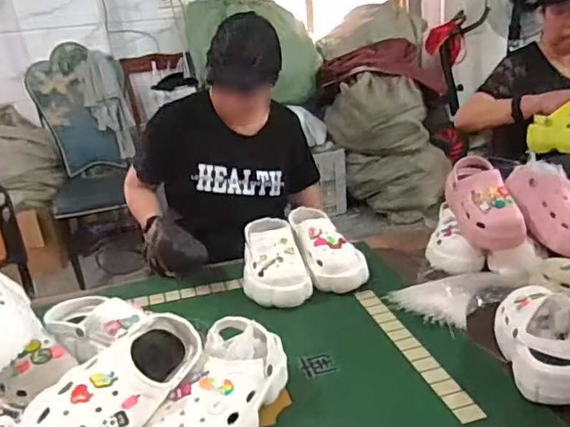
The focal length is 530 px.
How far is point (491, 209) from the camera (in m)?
1.07
